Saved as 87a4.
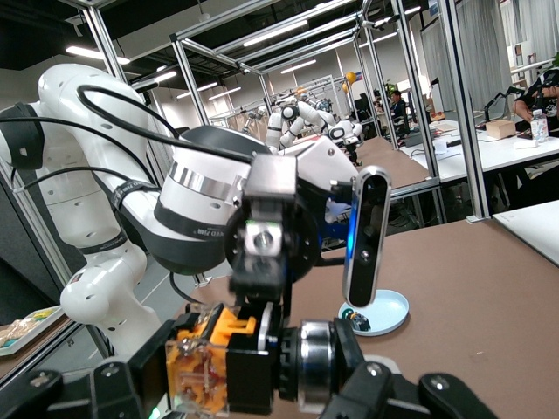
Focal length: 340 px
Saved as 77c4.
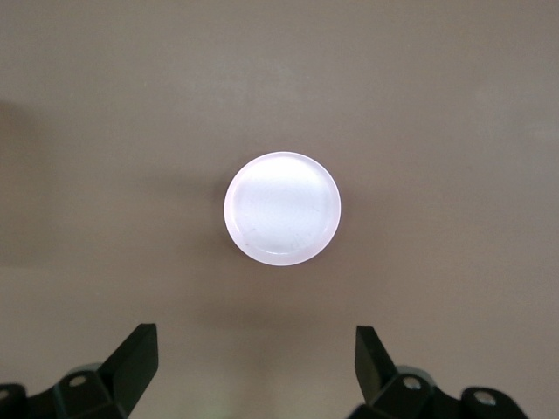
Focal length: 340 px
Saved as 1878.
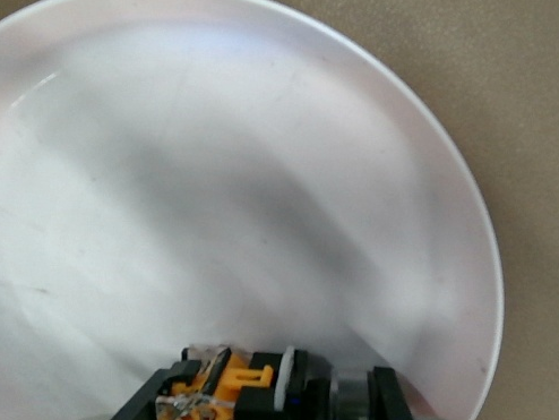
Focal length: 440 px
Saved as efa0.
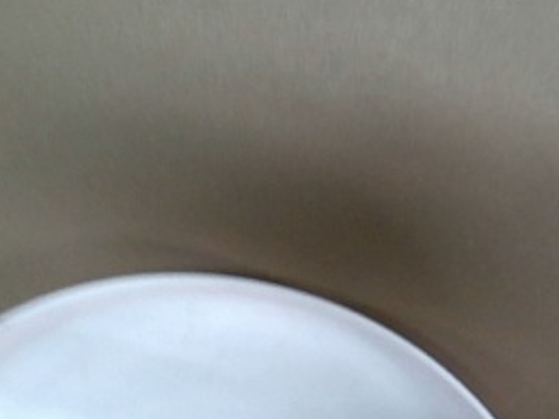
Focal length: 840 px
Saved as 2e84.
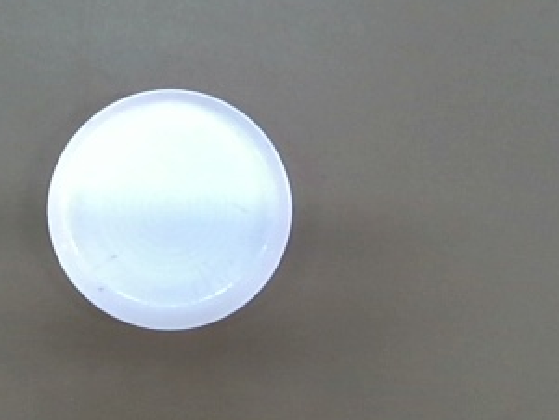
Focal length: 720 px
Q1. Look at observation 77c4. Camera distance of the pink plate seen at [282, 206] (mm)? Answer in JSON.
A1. {"answer_mm": 546}

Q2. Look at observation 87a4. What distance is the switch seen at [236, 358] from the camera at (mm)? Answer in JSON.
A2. {"answer_mm": 118}

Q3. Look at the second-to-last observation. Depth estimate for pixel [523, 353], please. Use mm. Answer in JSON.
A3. {"answer_mm": 204}

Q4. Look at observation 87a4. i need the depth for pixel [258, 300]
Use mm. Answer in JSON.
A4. {"answer_mm": 142}

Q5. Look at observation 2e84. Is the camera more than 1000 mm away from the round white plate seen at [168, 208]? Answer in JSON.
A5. {"answer": false}

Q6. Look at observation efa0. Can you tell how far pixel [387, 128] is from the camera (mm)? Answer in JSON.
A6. {"answer_mm": 202}

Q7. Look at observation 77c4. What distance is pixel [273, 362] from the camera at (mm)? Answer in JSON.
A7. {"answer_mm": 602}

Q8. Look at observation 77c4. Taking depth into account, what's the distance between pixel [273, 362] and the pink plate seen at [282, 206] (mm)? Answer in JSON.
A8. {"answer_mm": 282}

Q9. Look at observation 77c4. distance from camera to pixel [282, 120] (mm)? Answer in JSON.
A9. {"answer_mm": 522}

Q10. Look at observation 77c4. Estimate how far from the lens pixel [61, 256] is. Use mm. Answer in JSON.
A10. {"answer_mm": 542}

